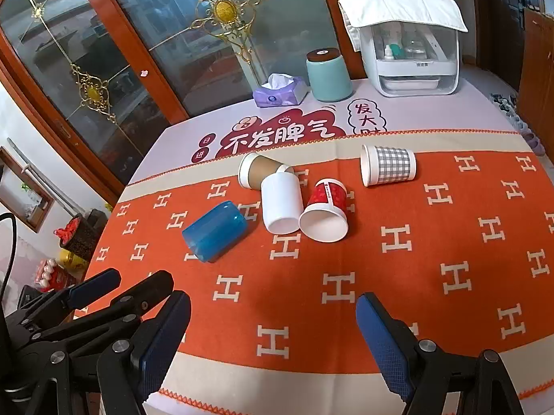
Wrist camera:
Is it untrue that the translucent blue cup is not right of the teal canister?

no

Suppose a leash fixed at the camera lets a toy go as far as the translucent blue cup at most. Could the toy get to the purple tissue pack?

no

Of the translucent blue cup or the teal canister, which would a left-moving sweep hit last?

the translucent blue cup

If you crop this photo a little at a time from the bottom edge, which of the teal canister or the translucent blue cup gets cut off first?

the translucent blue cup

